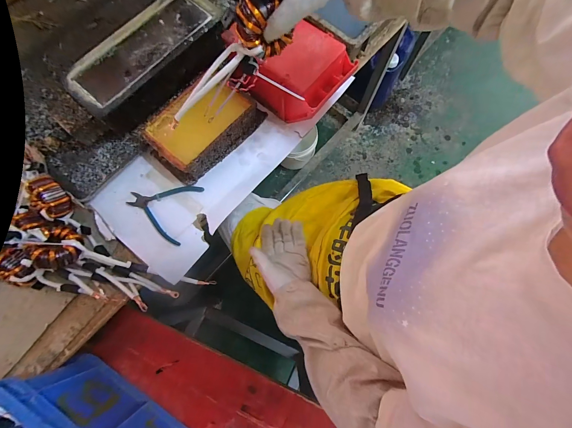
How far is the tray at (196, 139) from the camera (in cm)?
55.8
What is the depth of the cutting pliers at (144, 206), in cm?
55.1
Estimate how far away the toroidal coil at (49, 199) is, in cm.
51.7
